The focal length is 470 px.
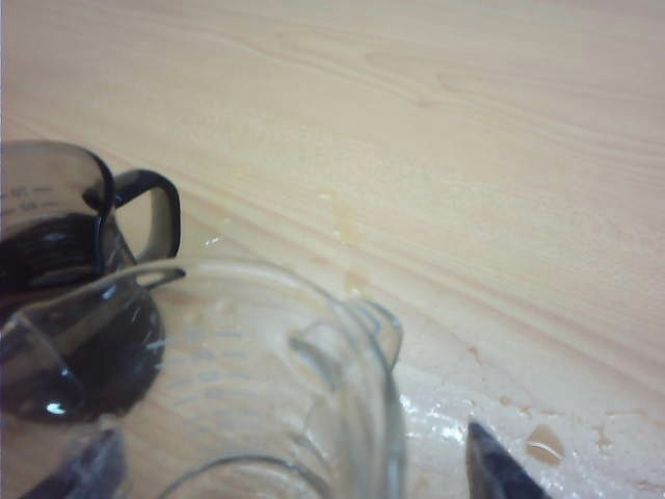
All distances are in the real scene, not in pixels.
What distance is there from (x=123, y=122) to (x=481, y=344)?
20.8 centimetres

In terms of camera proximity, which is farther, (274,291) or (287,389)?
(274,291)

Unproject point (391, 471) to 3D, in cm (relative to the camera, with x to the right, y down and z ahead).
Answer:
(1.4, 5.9, 12.5)

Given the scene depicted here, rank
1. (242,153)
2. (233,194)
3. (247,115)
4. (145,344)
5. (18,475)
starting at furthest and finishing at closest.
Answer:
(247,115), (242,153), (233,194), (145,344), (18,475)

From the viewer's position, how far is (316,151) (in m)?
0.228

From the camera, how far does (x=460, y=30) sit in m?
0.322

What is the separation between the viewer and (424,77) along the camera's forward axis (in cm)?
27.8

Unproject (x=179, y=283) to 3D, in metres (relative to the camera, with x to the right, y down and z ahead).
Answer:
(-0.056, 0.012, 0.167)

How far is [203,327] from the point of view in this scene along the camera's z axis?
15.5 centimetres

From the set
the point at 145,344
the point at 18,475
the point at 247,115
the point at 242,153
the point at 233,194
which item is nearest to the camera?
the point at 18,475

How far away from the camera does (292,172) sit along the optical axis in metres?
0.217

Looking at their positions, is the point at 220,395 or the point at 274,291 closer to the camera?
the point at 220,395

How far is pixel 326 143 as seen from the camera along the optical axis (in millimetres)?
232

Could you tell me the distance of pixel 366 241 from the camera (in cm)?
18.5

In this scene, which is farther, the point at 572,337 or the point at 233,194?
the point at 233,194

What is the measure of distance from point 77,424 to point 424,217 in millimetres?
138

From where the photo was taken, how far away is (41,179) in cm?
13.1

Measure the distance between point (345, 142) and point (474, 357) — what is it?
0.413 ft

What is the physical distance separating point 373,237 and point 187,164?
0.098 m

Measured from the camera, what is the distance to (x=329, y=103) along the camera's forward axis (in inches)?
10.16

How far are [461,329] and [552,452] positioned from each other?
0.142 feet

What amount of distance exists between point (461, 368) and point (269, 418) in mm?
60

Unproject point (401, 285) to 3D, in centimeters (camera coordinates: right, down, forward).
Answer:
(2.3, 1.3, 16.9)
